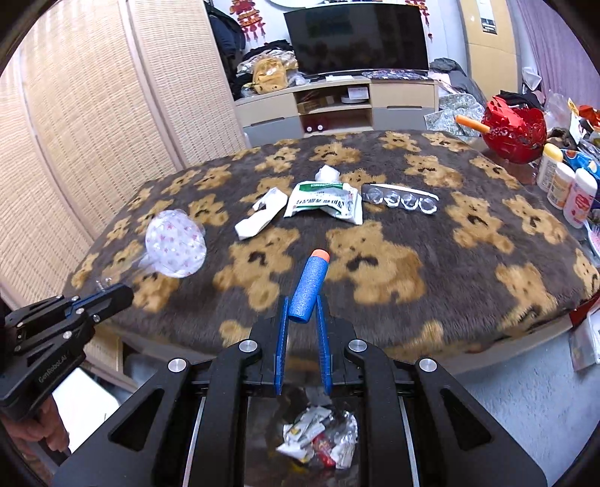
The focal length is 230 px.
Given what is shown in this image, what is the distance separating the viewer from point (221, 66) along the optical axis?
861mm

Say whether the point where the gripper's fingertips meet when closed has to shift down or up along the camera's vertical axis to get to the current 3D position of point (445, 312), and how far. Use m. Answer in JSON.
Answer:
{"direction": "down", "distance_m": 0.026}

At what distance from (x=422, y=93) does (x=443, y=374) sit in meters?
1.685

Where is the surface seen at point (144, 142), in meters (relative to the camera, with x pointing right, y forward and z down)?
(-0.571, 0.645, -0.383)

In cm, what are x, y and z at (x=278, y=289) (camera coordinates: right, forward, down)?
(-2.2, 24.9, 4.7)

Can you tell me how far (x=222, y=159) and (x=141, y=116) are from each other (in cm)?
41.1

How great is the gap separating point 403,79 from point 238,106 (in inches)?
45.37

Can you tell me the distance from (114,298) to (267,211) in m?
0.238

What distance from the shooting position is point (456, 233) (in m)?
0.243

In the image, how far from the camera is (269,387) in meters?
0.065

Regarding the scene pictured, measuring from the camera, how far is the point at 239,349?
2.99 inches

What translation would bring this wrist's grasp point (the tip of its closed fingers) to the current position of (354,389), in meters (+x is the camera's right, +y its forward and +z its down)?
(0.017, -0.065, 0.011)

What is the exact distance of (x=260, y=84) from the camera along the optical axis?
1.288 m

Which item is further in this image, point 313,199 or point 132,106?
point 132,106

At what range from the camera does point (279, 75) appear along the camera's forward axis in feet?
4.186

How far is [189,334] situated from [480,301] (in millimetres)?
320

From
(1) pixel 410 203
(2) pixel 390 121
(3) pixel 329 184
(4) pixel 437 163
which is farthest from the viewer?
(2) pixel 390 121

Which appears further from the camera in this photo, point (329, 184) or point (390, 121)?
point (390, 121)

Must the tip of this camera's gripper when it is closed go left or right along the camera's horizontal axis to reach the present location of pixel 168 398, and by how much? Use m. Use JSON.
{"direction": "left", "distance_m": 0.040}

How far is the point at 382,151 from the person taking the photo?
0.440 m

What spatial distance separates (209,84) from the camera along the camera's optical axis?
32.41 inches

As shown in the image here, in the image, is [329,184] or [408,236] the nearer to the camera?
[408,236]

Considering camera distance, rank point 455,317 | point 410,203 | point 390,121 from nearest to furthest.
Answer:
point 455,317
point 410,203
point 390,121

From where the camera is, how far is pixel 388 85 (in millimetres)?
1138

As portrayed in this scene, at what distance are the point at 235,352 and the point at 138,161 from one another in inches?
35.36

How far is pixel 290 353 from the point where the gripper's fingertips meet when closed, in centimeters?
10.3

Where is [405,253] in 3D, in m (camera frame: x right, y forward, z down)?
(0.121, 0.243, 0.008)
